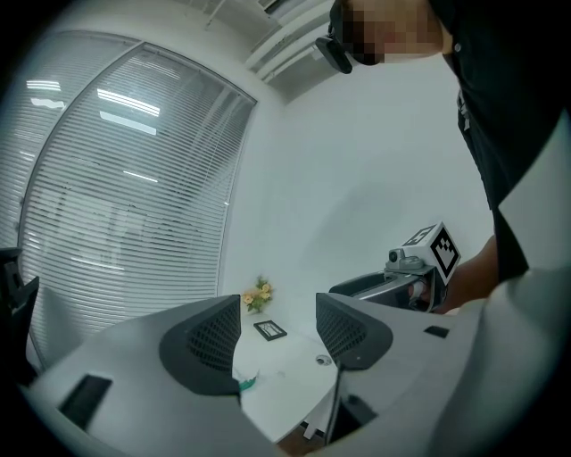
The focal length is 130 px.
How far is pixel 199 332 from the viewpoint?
0.059m

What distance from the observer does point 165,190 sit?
0.513 metres

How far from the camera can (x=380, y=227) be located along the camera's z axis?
486 millimetres

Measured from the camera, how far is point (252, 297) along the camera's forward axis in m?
0.706

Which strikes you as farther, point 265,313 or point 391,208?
point 265,313

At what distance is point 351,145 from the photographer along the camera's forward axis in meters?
0.623

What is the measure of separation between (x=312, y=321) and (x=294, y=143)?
116.5 cm

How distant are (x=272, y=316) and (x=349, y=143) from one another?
1.124 metres

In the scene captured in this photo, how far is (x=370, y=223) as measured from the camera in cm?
51.4

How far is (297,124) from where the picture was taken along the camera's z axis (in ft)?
3.109

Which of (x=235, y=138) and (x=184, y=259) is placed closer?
(x=184, y=259)

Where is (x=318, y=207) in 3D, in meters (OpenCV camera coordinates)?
(0.174, -0.113, 0.699)

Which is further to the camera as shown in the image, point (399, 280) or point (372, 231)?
point (372, 231)

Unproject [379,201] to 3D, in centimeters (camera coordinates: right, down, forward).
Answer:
(40.4, -11.8, 50.3)

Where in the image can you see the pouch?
(246, 382)

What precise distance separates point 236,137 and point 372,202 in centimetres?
92.9

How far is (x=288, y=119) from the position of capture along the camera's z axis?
3.429 ft

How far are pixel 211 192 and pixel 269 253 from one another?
0.519m
